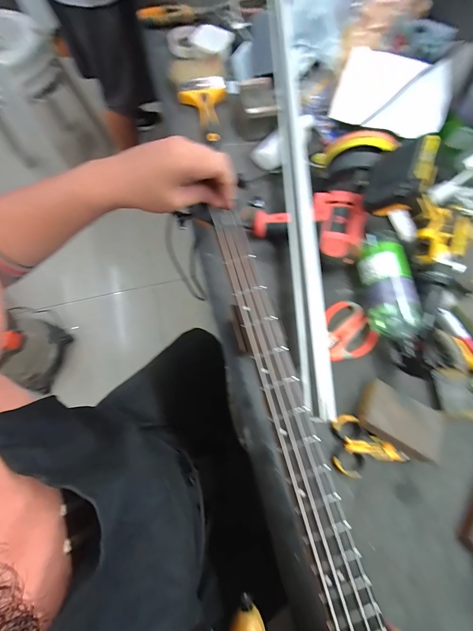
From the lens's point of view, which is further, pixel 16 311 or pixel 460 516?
pixel 16 311

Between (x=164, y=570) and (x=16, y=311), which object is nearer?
(x=164, y=570)

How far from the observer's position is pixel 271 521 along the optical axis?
1.202ft

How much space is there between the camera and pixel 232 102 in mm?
595

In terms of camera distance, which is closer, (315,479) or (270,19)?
(315,479)

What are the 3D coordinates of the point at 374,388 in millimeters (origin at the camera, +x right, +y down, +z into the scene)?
(199, 105, 397)

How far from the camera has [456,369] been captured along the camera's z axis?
42.3cm

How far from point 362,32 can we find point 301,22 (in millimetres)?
136

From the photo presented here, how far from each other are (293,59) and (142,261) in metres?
0.907

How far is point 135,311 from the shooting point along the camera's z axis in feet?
4.337

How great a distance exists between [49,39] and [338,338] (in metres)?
1.600

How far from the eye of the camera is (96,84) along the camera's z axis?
113.5 centimetres

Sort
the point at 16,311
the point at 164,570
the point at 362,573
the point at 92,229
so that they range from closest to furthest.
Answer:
the point at 164,570
the point at 362,573
the point at 16,311
the point at 92,229

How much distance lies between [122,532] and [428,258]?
1.759ft

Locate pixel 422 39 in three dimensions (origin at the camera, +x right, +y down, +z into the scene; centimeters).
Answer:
(34.7, -51.7, 50.4)

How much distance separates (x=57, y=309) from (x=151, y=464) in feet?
3.720

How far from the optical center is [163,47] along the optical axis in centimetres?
66.4

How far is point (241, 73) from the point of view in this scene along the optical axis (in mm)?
633

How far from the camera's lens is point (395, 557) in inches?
14.56

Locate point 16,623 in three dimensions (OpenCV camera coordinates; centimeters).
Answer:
(-13.7, 19.1, 17.1)

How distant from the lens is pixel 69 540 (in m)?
0.225

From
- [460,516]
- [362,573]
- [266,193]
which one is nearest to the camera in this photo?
[362,573]

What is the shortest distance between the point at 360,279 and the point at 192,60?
0.641m
